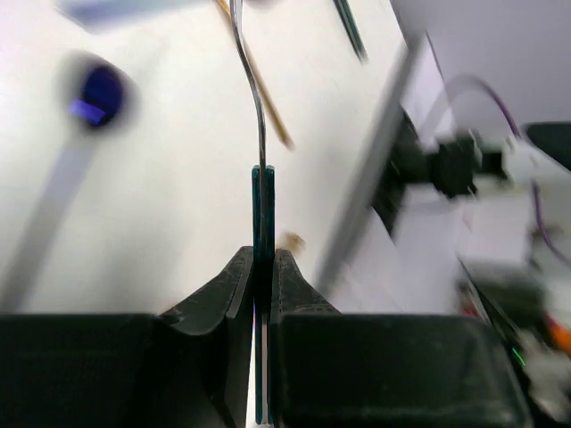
How far apart, point to point, are pixel (300, 304) and pixel (220, 145), in m? Digits only. 0.246
So how far is pixel (502, 236) from pixel (277, 142), in m? Digits only. 0.701
Could you tell me how far apart pixel (155, 262) and pixel (402, 330) really are, in m? Digits only. 0.257
Where along the depth axis is pixel (502, 236), counting from the camera, in m? Digits only. 0.811
Need the camera-distance difference: pixel (277, 142) minus pixel (300, 304). (Unit: m) Digits only. 0.277
Which is farther out, pixel (155, 262) or pixel (220, 145)? pixel (220, 145)
What's the depth of pixel (402, 330) in this frame, in m? Digits only. 0.033
depth of pixel (172, 134)
(Unit: m) Digits only. 0.275
